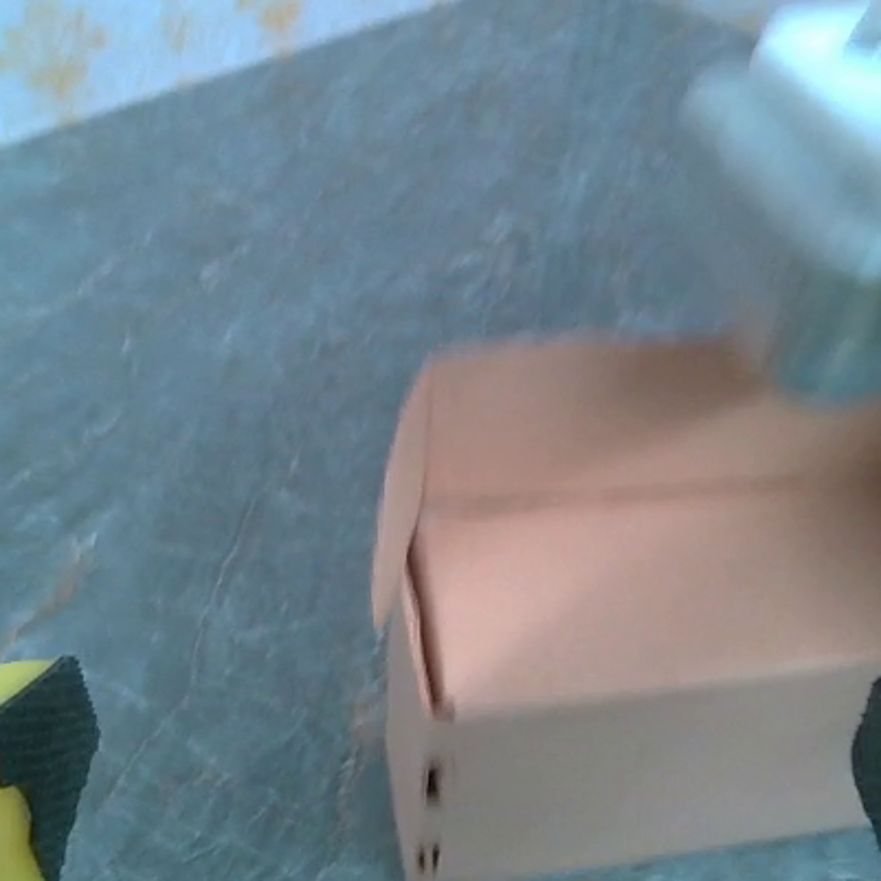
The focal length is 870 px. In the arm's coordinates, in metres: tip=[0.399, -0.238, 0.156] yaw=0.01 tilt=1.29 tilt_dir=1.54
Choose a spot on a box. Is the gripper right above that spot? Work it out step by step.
Box: at (699, 603)
Spot straight below the gripper: below the image
Gap right in the image ≈ 0.045 m
Gap up in the image ≈ 0.043 m
Image right, in the arm's axes = (cos(yaw), sin(yaw)) = (cos(0.01), sin(0.01)) = (1.000, 0.010)
Image up, in the arm's axes = (-sin(yaw), cos(yaw)) = (-0.010, 1.000)
Move = gap right × image right + gap up × image up = 0.045 × (1.000, 0.010) + 0.043 × (-0.010, 1.000) = (0.045, 0.043) m
New position = tip + move = (0.399, -0.238) + (0.045, 0.043) = (0.444, -0.195) m
Distance to move = √(0.045² + 0.043²) = 0.062 m
Lined up (within 0.02 m)? 0.062 ≥ 0.02, so no
